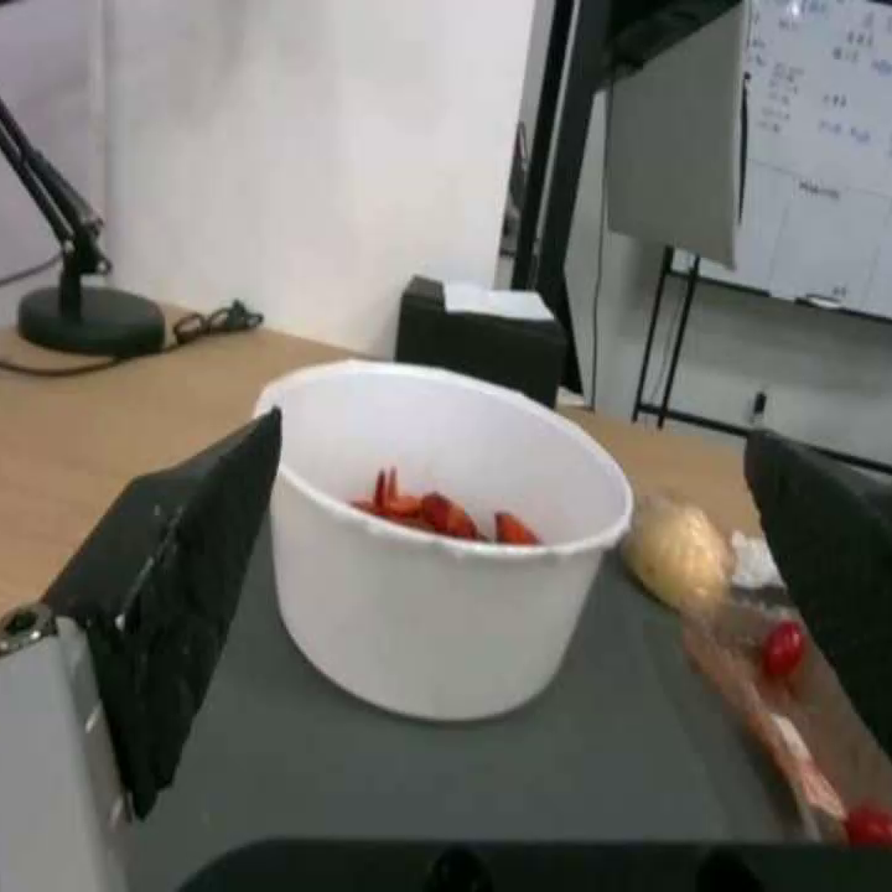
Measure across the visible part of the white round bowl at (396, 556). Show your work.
Real size ≈ 21.7 cm
Edges: (335, 682), (482, 383)
Size in pixels = √((482 - 335)² + (682 - 383)²) = 333 px
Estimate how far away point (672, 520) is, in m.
0.462
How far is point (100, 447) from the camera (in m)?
0.497
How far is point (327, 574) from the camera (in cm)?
30.6
